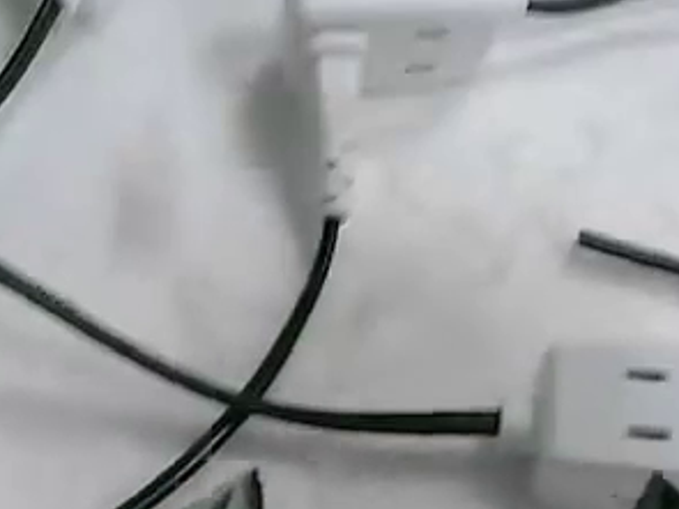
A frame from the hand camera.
the spot at [516, 185] range from camera	21.4 cm
range to the spot at [298, 196]	21.0 cm
Euclidean distance the spot at [268, 190] to the spot at [298, 196]	0.6 cm
the spot at [95, 222] depth from viewpoint	20.5 cm
the spot at [268, 190] distance to camera	21.0 cm
the spot at [546, 203] depth value	21.2 cm
